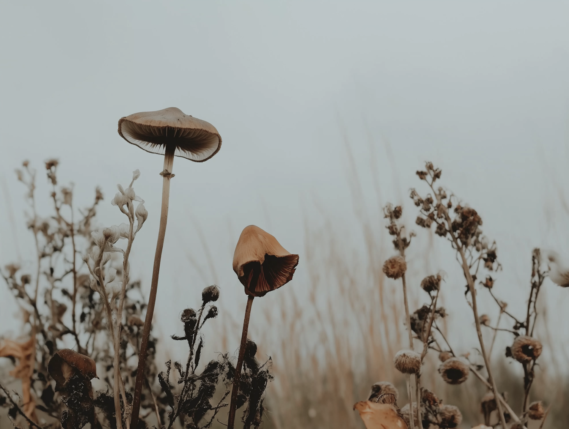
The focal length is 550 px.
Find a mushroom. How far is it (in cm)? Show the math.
Location: (168, 143)
Endpoints: (134, 426), (173, 107)
Size in the image = √((173 − 134)² + (426 − 107)²) = 321 px
Real size ≈ 11.7 cm
Depth = focal length × real size / size in the image = 550 × 11.7 / 321 = 20.0 cm
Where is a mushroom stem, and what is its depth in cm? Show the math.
Location: (155, 281)
Endpoints: (135, 427), (171, 144)
Size in the image = √((171 − 135)² + (427 − 144)²) = 285 px
Real size ≈ 10.0 cm
Depth = focal length × real size / size in the image = 550 × 10.0 / 285 = 19.3 cm
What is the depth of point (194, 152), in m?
0.222
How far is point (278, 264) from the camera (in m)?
0.198
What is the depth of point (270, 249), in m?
0.183
